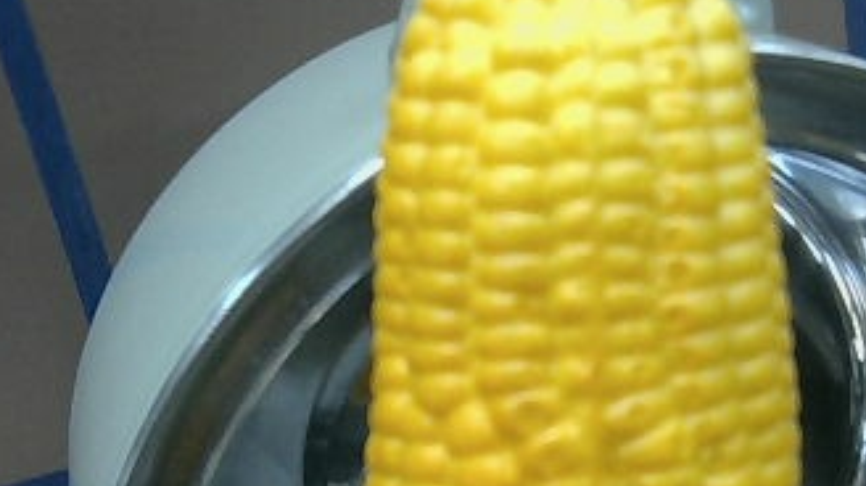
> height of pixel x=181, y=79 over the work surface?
0 mm
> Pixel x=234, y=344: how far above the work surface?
130 mm
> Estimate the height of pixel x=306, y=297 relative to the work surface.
130 mm
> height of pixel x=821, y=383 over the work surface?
65 mm
